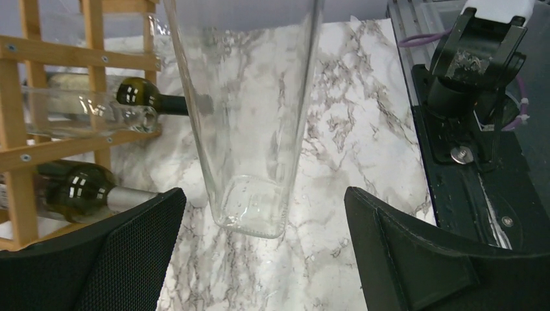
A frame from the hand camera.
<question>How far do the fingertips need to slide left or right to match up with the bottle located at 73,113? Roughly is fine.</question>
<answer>From here, 22 centimetres left.</answer>
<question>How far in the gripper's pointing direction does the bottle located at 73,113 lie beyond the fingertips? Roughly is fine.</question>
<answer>16 centimetres forward.</answer>
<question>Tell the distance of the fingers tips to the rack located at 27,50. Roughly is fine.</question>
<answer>The fingertips are 29 centimetres from the rack located at 27,50.</answer>
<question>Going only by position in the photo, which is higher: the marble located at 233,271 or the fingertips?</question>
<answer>In the photo, the fingertips appear higher than the marble located at 233,271.</answer>
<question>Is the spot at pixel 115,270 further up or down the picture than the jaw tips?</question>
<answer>The spot at pixel 115,270 is further down in the picture.</answer>
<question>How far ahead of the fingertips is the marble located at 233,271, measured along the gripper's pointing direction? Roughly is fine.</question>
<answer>Roughly 3 centimetres ahead of the tips.</answer>
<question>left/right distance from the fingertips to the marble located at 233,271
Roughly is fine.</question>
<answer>Close to 5 centimetres left.</answer>
